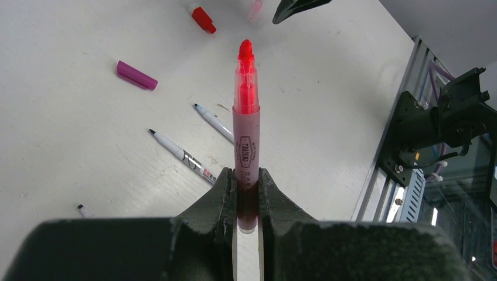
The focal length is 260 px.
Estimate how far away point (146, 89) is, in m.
0.271
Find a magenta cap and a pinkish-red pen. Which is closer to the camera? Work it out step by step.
Magenta cap: pixel (126, 71), depth ≈ 25.7 cm
Pinkish-red pen: pixel (245, 105), depth ≈ 9.5 cm
Depths: 9.5 < 25.7
Answer: pinkish-red pen
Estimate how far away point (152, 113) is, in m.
0.266
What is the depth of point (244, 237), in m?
0.277
